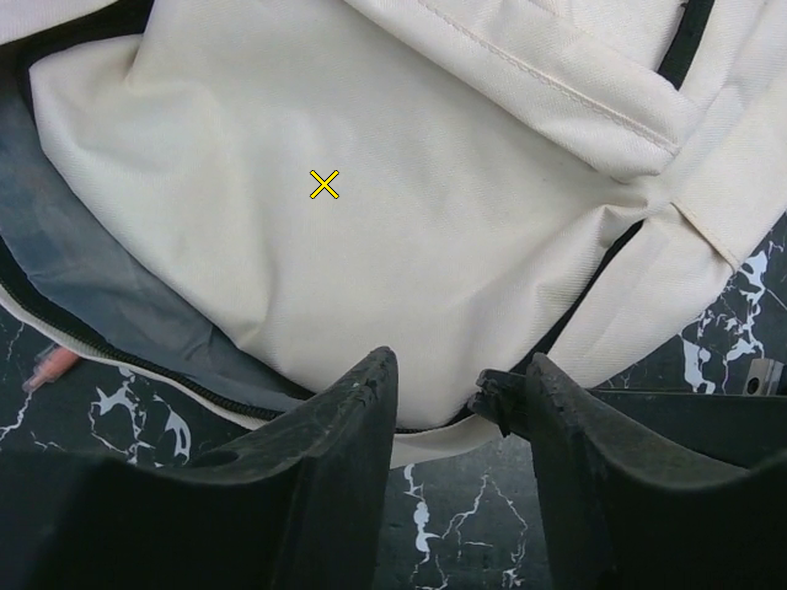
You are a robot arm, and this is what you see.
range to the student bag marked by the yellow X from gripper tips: 13.6 centimeters
